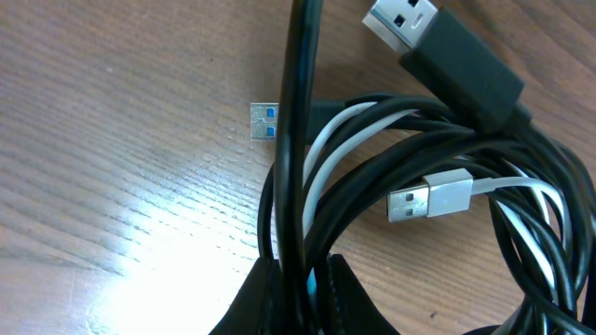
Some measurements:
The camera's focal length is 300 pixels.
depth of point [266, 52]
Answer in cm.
14.5 cm.
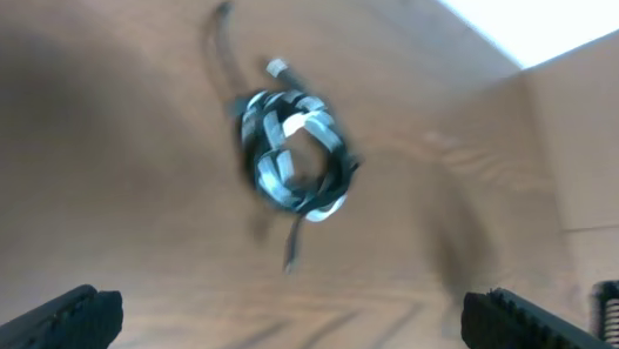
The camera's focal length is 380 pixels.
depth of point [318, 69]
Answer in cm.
41.8 cm.
